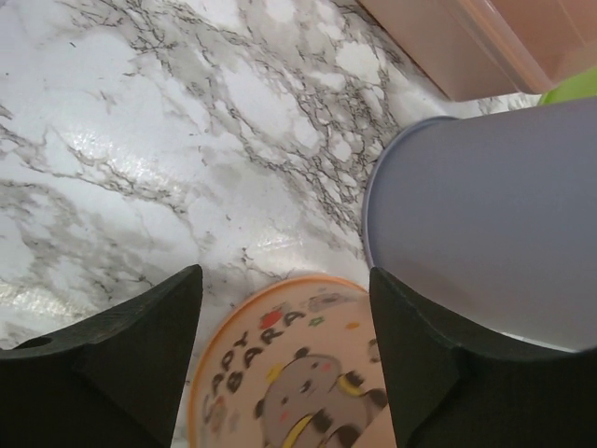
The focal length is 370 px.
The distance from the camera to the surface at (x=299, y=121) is 36 centimetres.
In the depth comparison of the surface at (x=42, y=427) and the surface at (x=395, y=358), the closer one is the surface at (x=42, y=427).
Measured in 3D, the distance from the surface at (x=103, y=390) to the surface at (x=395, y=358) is 8 centimetres.
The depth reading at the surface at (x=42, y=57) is 27 centimetres.
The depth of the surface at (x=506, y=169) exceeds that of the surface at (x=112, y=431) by 21 centimetres.
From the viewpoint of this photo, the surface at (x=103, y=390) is 7 centimetres away.
